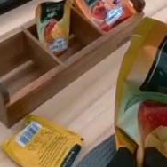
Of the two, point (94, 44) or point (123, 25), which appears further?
point (123, 25)

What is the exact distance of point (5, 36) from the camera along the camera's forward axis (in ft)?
1.138

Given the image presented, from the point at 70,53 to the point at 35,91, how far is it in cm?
10.5

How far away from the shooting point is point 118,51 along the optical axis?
1.409ft

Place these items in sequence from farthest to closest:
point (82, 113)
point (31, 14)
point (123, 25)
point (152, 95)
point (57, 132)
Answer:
point (31, 14) → point (123, 25) → point (82, 113) → point (57, 132) → point (152, 95)

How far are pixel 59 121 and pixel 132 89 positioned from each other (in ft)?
0.791

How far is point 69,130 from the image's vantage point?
0.343m

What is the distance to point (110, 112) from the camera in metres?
0.367

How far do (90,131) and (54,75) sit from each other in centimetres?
7.9

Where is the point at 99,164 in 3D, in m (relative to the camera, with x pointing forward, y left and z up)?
(0.321, -0.019, -0.093)

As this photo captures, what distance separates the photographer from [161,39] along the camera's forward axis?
0.370 feet

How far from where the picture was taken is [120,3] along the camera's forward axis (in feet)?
1.340

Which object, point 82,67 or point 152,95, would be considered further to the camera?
point 82,67

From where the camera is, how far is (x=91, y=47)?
1.185ft

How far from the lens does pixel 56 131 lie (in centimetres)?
33.0

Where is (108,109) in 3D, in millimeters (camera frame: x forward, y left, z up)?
(368, -33, -34)

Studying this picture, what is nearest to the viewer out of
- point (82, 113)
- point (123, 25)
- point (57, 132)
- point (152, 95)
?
point (152, 95)

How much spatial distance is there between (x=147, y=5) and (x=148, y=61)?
419 millimetres

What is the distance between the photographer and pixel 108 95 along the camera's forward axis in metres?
0.381

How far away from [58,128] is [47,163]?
43mm

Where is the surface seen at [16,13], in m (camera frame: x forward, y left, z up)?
(0.436, 0.095, 0.099)

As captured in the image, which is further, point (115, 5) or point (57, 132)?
point (115, 5)

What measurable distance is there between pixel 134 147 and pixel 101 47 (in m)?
0.285
